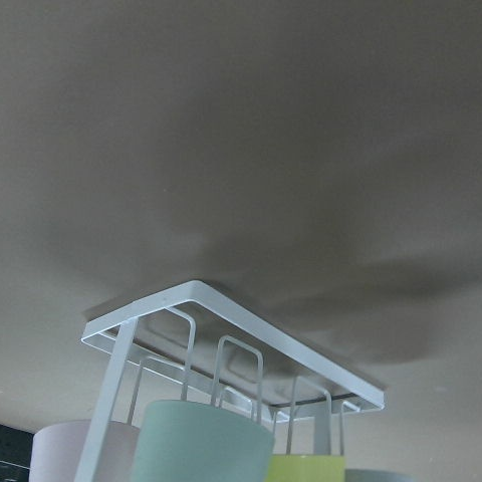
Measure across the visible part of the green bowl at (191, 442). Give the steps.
Physical span: about 7.1 cm
Opposite edges: (139, 441), (273, 441)
Span in the image = 273 - 139 = 134 px
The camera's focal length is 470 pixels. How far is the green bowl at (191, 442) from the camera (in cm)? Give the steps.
Depth = focal length * physical span / span in the image = 470 * 7.1 / 134 = 24.9 cm
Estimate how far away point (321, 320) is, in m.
0.315
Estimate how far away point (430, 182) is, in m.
0.200
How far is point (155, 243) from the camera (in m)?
0.262
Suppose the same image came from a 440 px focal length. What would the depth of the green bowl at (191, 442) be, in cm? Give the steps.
Depth = focal length * physical span / span in the image = 440 * 7.1 / 134 = 23.3 cm
